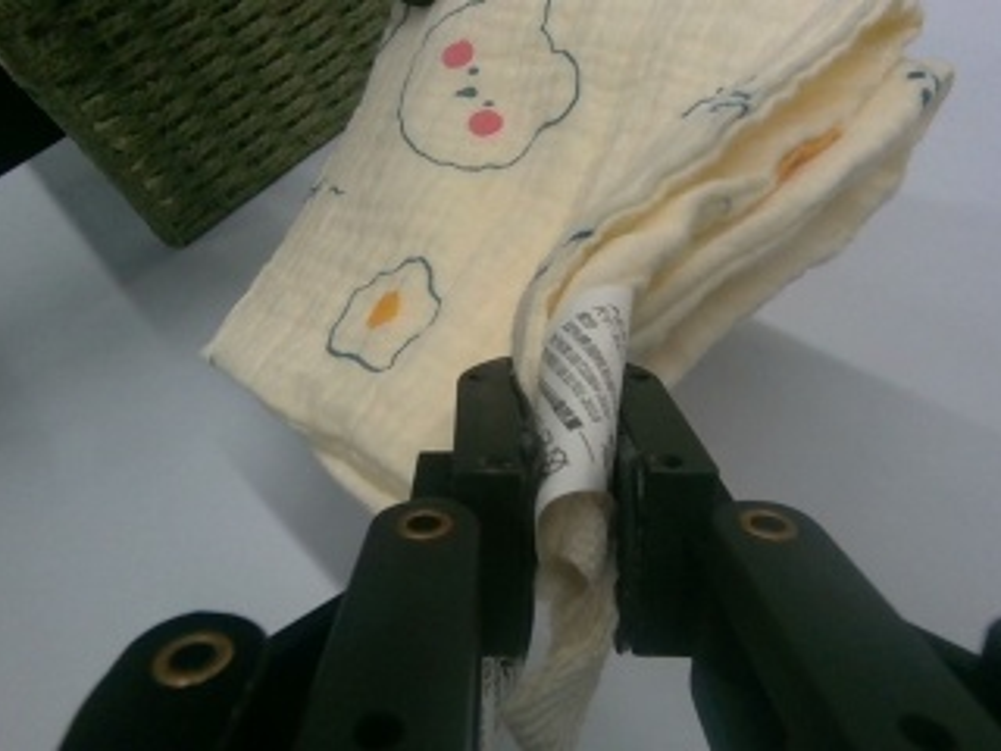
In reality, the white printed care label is 10 mm wide.
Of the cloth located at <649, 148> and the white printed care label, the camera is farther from the cloth.
